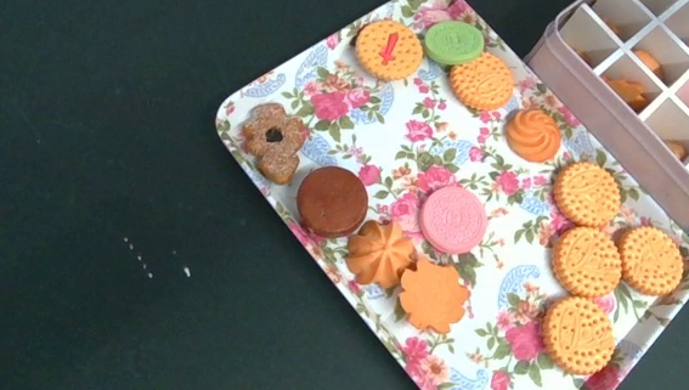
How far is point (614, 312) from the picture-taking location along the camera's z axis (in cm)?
34.2

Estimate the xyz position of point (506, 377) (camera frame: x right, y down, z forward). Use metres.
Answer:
(0.100, 0.112, 0.321)

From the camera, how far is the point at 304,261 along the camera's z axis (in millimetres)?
334

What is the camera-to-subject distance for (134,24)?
0.375 meters

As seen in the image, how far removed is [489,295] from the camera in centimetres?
33.6

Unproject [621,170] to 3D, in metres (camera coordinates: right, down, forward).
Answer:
(0.201, -0.017, 0.365)

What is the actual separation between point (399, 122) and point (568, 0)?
0.199m

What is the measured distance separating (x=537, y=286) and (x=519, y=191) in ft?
0.218

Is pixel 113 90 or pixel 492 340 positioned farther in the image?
pixel 113 90

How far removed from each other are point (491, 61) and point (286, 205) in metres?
0.186

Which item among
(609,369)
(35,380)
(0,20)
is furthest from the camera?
(0,20)

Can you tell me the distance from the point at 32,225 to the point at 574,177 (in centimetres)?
34.6

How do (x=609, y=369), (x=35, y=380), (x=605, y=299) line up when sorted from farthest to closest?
1. (x=605, y=299)
2. (x=609, y=369)
3. (x=35, y=380)

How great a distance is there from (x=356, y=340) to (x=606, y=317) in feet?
0.530

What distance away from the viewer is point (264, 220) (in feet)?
1.117

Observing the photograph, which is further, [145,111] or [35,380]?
[145,111]

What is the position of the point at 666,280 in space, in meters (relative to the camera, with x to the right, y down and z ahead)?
(0.219, 0.058, 0.341)

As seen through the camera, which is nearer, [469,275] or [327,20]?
[469,275]

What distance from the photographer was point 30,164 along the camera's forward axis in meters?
0.336

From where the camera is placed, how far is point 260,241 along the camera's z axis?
1.101 feet

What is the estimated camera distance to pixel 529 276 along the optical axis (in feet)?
1.127

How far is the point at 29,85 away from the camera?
0.353m

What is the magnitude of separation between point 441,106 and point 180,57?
185mm
